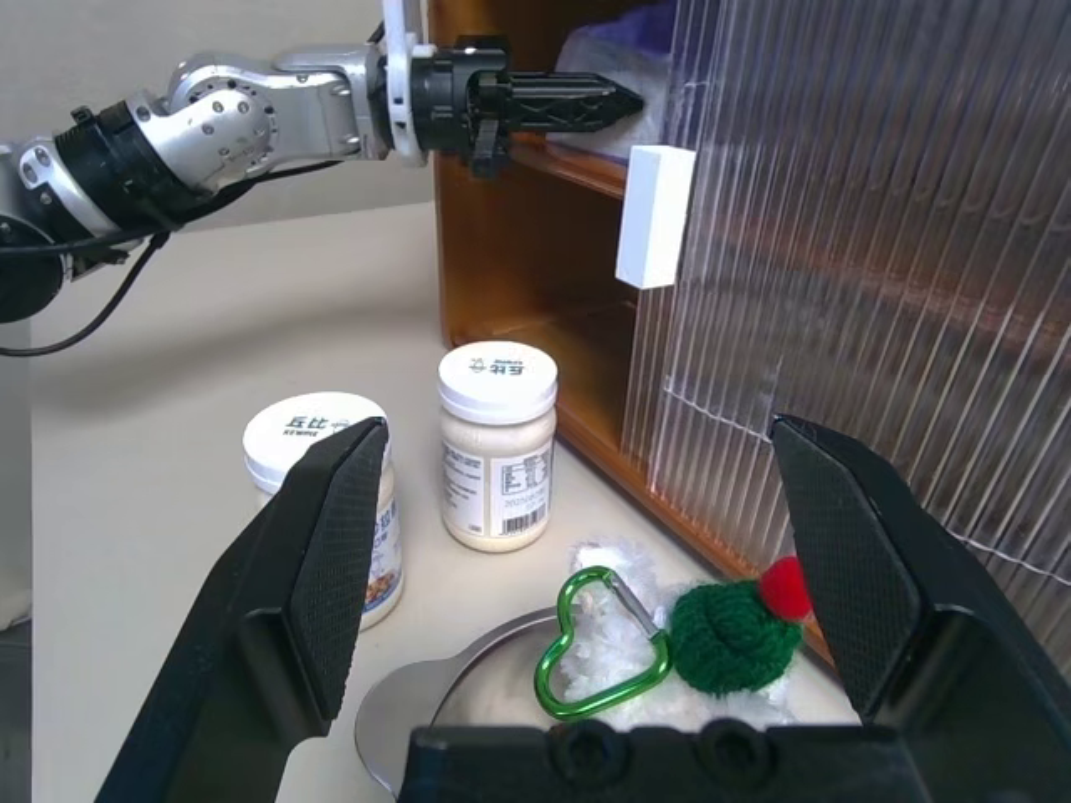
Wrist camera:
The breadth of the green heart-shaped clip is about four centimetres.
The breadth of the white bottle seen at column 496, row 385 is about five centimetres.
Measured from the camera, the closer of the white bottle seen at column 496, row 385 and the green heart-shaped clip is the green heart-shaped clip.
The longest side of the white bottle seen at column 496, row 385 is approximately ten centimetres.
